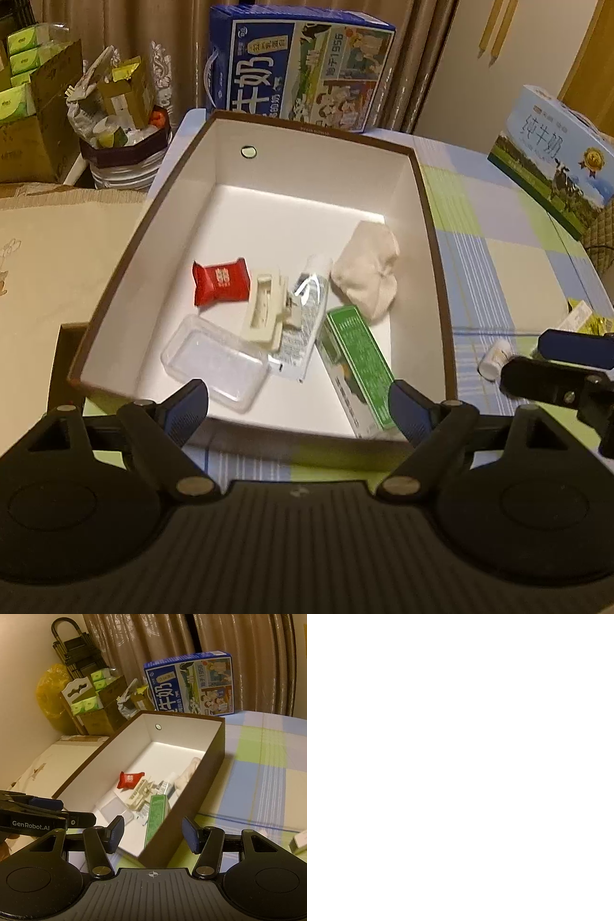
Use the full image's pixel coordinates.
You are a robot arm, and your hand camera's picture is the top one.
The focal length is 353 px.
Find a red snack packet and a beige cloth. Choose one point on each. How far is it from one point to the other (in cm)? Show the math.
Red snack packet: pixel (219, 282), depth ≈ 34.2 cm
Beige cloth: pixel (368, 274), depth ≈ 34.4 cm
Difference in the image plane ≈ 14.8 cm
Depth difference = 34.4 - 34.2 = 0.2 cm
Straight-line distance = √(difference in the image plane² + depth difference²) = √(14.8² + 0.2²) = 14.8 cm
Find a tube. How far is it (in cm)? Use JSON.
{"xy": [307, 311], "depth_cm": 35.1}
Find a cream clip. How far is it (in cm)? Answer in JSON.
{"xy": [266, 308], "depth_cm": 33.2}
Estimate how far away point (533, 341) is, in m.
0.39
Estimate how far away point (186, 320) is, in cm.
33.8
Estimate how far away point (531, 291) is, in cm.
44.8
